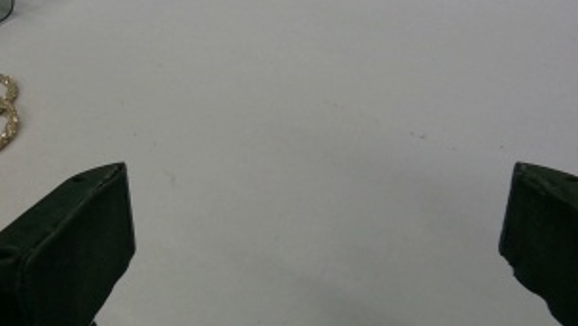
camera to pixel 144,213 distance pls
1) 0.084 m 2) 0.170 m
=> 2
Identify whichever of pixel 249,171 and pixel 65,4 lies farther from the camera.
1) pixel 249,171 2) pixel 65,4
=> 2
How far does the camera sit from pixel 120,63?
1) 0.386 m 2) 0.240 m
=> 2
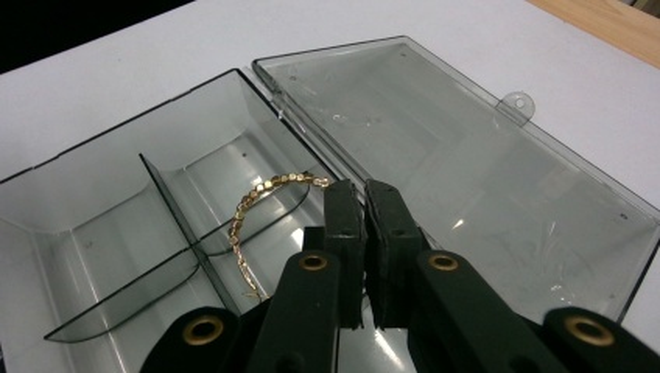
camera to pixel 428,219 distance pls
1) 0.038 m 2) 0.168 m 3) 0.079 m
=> 2
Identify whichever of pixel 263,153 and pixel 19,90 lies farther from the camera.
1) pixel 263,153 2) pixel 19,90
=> 2
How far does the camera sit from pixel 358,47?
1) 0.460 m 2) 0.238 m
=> 2
